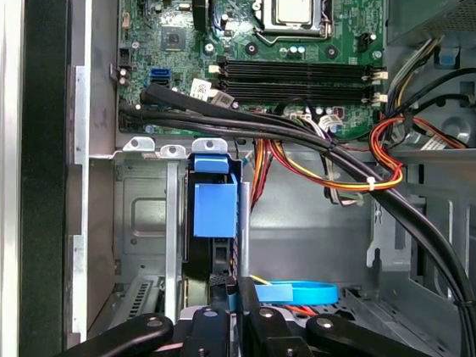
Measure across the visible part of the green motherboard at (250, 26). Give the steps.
True size ≈ 24.5 cm
Edge pixels: (119, 26), (383, 26)
Size in the image = 383 - 119 = 264 px
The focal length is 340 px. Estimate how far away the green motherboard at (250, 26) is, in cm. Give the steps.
Depth = focal length * true size / size in the image = 340 * 24.5 / 264 = 31.6 cm
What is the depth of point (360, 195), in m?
0.289
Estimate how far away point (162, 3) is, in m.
0.302
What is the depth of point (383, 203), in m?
0.234
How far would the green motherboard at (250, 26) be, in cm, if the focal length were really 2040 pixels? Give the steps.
Depth = focal length * true size / size in the image = 2040 * 24.5 / 264 = 189.3 cm
